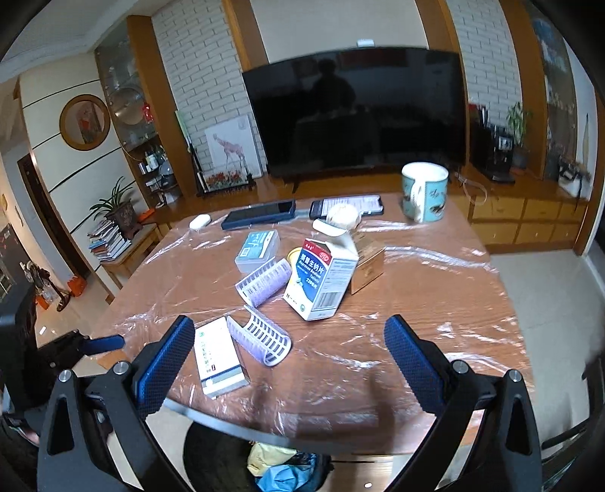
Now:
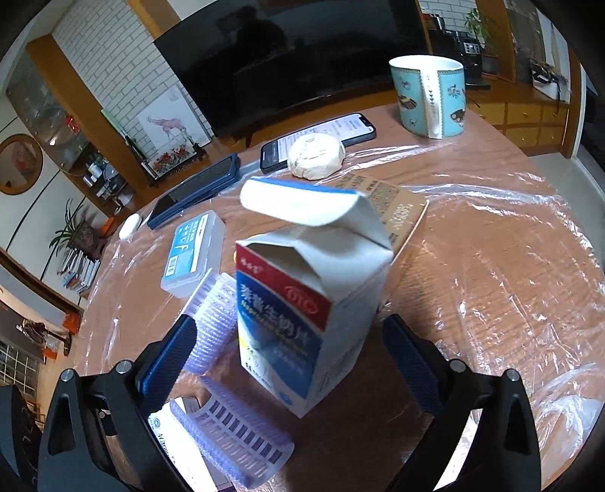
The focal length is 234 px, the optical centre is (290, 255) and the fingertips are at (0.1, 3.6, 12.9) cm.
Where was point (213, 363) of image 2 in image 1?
[258, 305]
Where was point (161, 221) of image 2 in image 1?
[232, 226]
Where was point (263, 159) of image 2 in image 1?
[312, 210]
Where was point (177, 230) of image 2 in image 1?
[249, 234]
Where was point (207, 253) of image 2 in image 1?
[270, 250]
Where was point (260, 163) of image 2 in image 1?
[309, 212]
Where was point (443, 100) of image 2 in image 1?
[426, 199]
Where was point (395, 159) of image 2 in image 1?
[387, 230]
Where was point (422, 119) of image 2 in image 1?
[412, 208]
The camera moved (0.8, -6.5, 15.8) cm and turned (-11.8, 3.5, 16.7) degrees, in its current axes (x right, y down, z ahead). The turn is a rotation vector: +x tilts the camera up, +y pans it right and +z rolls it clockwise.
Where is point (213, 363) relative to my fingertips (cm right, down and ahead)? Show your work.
Same point in image 1: (258, 305)
Lens distortion: too large to triangulate
Depth ≈ 15.0 cm
Right of the camera ≈ -5.6 cm
Down from the camera ≈ 7.8 cm
From the fingertips = (right, down, depth) - fingertips = (-5.6, 7.8, 15.0) - (0.1, 3.6, 12.9) = (-5.7, 4.2, 2.1) cm
Between the fingers? no
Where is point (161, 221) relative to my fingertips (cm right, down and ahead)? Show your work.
Same point in image 1: (232, 226)
Lens distortion: too large to triangulate
Depth ≈ 29.8 cm
Right of the camera ≈ -18.7 cm
Down from the camera ≈ -4.8 cm
From the fingertips = (right, down, depth) - fingertips = (-18.7, -4.8, 29.8) - (0.1, 3.6, 12.9) = (-18.8, -8.4, 16.9) cm
Between the fingers? no
